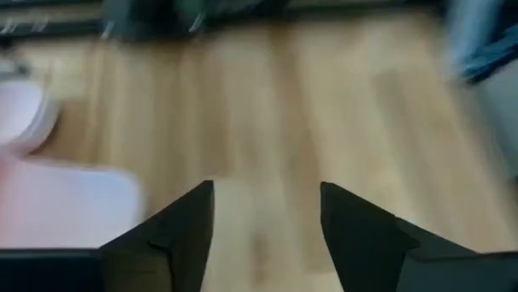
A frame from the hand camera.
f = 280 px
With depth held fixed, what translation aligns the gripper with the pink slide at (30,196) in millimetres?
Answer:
left: 225 mm, down: 84 mm
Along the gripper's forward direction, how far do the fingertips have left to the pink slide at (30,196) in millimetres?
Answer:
approx. 142 mm
